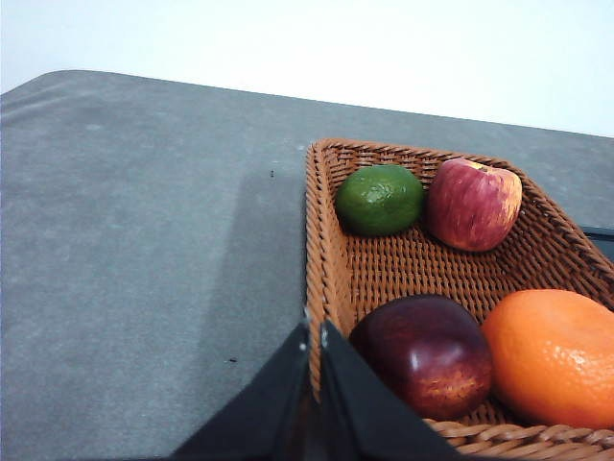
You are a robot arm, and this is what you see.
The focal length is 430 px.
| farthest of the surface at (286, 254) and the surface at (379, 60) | The surface at (379, 60). |
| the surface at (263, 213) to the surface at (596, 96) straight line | 62.9 centimeters. |
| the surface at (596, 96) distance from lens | 71.5 centimeters. |
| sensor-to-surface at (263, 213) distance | 39.7 centimeters. |
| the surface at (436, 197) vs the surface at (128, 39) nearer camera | The surface at (436, 197). |
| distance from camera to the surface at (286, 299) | 30.5 centimeters. |
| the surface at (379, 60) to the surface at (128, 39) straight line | 37.9 centimeters. |
